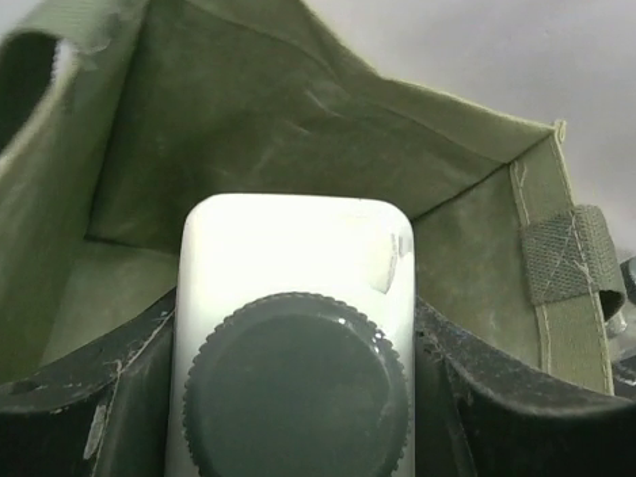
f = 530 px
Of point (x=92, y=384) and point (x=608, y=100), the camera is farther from point (x=608, y=100).
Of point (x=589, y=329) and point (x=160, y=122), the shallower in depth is point (x=589, y=329).
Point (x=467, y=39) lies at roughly 61.4 cm from the camera.
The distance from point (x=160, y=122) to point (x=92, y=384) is 22.4 cm.
